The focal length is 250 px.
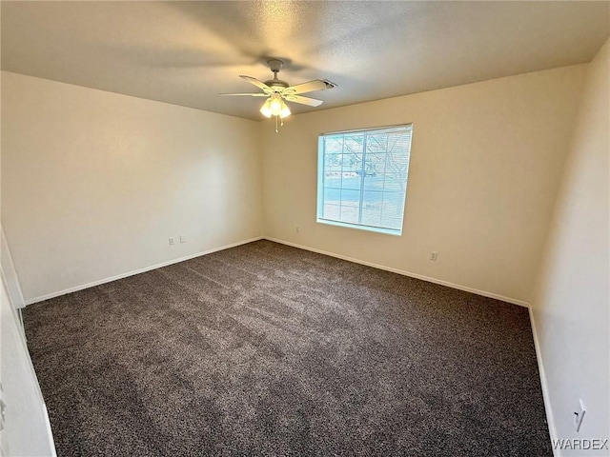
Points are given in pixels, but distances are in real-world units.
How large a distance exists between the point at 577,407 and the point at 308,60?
2711 millimetres

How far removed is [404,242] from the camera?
3.38m

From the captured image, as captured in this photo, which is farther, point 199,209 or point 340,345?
point 199,209

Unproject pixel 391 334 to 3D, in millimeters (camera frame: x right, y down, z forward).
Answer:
(771, 950, 2234)

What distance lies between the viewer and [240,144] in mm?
4422

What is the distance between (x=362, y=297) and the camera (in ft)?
9.39

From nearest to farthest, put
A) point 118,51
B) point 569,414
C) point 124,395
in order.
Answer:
point 569,414, point 124,395, point 118,51

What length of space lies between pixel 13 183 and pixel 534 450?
453cm

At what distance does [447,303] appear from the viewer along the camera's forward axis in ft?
8.93

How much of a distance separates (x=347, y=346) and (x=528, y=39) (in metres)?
2.59

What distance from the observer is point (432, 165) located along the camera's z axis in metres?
2.98

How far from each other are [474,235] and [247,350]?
2675 mm

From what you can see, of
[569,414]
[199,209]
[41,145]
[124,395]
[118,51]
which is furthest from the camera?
[199,209]

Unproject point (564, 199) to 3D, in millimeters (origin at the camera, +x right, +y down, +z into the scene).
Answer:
(2141, -240, 2061)

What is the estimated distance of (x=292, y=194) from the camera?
14.7 feet

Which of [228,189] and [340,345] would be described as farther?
[228,189]

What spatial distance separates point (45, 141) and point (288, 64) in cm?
263

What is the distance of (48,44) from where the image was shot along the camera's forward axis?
181 centimetres

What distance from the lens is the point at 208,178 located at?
4.07 meters

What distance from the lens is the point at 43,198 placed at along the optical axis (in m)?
2.64

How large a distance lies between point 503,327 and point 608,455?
1.59 metres

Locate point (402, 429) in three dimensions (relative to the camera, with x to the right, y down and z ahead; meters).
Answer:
(0.55, 1.14, 1.41)

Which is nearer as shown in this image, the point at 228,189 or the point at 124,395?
the point at 124,395
